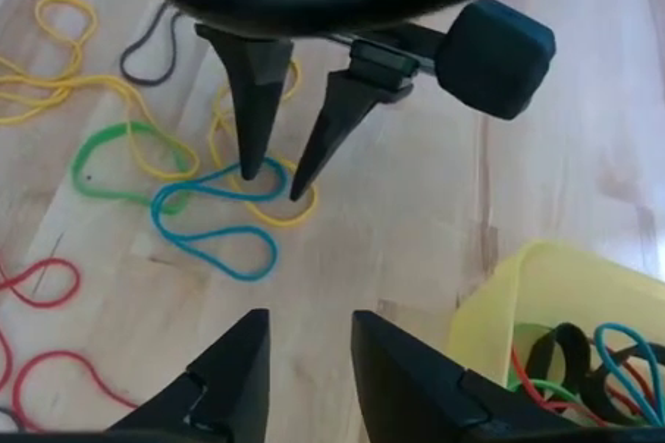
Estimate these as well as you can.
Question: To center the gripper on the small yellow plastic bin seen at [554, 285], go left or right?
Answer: right

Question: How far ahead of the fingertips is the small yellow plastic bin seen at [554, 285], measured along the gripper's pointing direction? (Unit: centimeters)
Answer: roughly 11.3 cm

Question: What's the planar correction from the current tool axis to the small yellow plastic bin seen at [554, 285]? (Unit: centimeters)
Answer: right 12.2 cm, then down 3.8 cm

